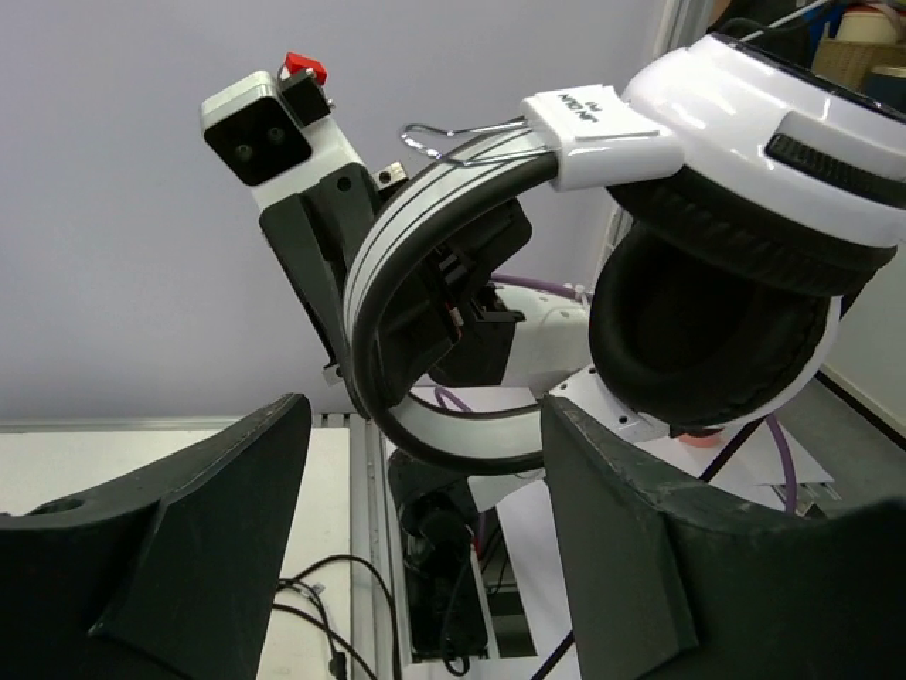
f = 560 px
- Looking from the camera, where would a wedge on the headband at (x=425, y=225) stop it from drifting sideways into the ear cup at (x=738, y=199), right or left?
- right
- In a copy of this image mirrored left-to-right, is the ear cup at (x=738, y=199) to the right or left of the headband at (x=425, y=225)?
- left
